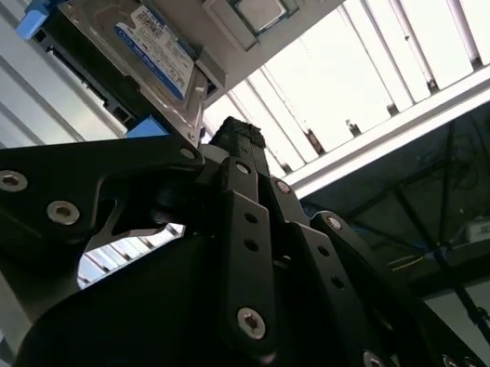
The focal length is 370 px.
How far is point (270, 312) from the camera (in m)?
0.07
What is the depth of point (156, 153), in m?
0.11
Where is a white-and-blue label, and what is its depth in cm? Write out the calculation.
Pixel: (152, 40)
Edges: (132, 20), (189, 81)
Apparent size = sqrt((189 - 132)^2 + (81 - 20)^2) = 83 px
Real size: about 5.6 cm
Distance = focal length * real size / apparent size = 370 * 5.6 / 83 = 25.0 cm
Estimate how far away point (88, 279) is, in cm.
50.3
